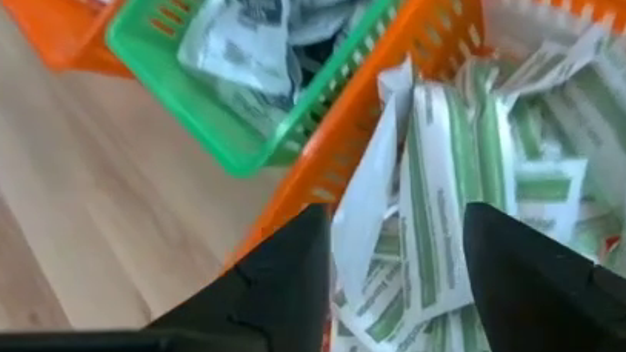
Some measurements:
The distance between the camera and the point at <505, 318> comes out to 3.3 inches.
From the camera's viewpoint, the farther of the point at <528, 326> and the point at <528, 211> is the point at <528, 211>.
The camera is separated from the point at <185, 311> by 2.5 inches.
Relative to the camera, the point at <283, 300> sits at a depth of 2.6 inches.
